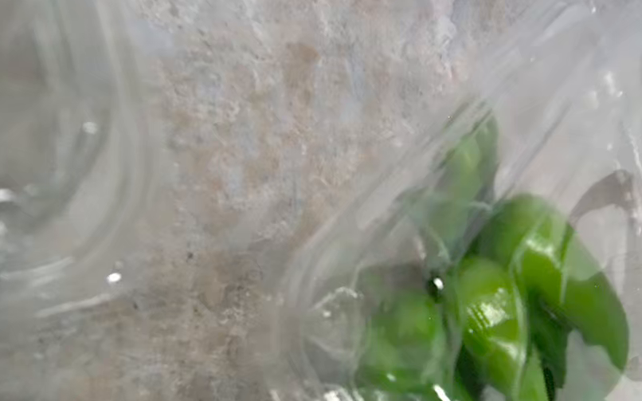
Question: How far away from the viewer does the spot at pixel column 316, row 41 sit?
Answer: 0.159 m

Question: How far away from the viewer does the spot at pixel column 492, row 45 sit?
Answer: 0.209 m

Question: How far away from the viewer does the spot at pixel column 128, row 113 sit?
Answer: 0.126 m

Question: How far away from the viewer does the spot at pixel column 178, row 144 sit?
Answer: 0.131 m

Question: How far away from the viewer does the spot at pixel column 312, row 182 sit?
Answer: 0.152 m

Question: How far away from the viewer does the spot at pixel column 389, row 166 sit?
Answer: 0.169 m

